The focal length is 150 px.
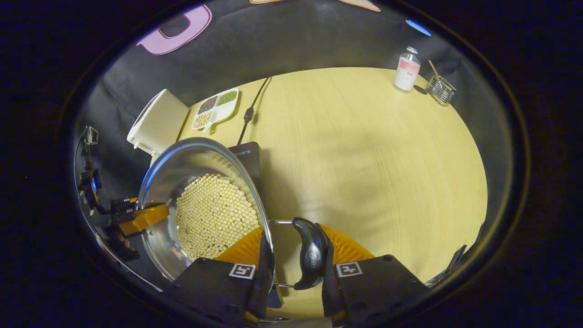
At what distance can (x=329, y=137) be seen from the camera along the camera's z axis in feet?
0.890

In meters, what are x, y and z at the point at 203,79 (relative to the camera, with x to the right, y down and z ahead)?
(-0.297, -0.333, 0.334)

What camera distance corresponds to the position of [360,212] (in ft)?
0.694

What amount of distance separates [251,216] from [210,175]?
0.375ft

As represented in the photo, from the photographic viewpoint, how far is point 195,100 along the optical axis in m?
0.404

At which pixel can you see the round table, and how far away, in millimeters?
[364,150], 249 millimeters

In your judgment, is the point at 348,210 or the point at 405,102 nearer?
the point at 348,210

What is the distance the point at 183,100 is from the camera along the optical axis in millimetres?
381

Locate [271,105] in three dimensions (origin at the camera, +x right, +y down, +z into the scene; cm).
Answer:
(-5.1, -17.5, 33.4)

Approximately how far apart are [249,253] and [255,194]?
6.0 cm

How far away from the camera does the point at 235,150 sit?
0.240 metres

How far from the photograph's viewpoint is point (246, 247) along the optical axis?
0.096m

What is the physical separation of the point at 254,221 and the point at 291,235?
0.077m

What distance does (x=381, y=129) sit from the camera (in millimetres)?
257

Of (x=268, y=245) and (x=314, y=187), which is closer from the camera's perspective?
(x=268, y=245)

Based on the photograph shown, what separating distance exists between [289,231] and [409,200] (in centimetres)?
22.6

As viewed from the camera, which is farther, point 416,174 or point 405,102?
point 405,102

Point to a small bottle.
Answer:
(406,69)

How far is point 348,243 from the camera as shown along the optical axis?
98 millimetres

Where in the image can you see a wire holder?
(441, 89)
